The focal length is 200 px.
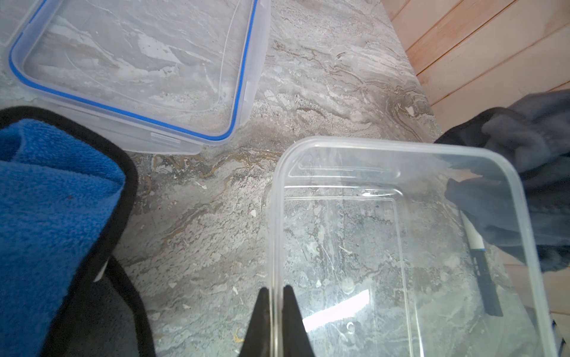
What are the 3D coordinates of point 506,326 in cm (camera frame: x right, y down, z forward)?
(32.2, 19.1, 28.3)

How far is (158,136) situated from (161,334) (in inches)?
5.17

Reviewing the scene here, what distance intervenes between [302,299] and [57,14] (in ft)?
0.932

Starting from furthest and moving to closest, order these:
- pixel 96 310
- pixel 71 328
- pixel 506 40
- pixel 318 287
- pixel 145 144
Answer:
pixel 506 40, pixel 318 287, pixel 145 144, pixel 96 310, pixel 71 328

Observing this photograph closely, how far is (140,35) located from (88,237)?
0.556ft

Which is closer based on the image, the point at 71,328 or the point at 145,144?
the point at 71,328

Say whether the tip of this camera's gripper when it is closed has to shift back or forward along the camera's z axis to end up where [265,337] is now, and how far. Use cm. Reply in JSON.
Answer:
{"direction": "back", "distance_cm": 3.1}

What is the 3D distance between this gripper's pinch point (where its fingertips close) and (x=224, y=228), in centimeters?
8.3

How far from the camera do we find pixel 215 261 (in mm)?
154

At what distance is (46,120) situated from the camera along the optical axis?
10.4 cm

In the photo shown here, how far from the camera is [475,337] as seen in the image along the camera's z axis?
25.2cm

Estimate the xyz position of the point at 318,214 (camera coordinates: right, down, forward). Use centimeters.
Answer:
(3.9, 3.0, 20.4)

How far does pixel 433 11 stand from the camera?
0.369 m

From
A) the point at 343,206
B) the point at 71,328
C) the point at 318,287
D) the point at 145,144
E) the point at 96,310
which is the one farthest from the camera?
the point at 343,206

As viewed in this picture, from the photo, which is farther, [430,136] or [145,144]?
[430,136]

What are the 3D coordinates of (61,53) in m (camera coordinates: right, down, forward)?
(-0.159, -0.088, 0.145)

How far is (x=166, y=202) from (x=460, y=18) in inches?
20.63

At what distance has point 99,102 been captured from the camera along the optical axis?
14.7 cm

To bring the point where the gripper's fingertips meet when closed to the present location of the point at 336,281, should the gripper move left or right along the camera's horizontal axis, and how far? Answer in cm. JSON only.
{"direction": "right", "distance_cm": 5.5}

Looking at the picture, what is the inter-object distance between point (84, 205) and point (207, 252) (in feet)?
0.258

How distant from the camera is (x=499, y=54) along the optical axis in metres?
0.323

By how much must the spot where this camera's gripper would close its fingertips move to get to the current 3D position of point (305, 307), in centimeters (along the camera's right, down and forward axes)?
(2.2, 5.0, 7.8)

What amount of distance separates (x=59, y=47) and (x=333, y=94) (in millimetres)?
256

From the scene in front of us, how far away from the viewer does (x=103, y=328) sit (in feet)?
0.379

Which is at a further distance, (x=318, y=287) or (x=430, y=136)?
(x=430, y=136)

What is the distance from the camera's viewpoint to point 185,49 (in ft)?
0.615

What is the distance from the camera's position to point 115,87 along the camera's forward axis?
155 mm
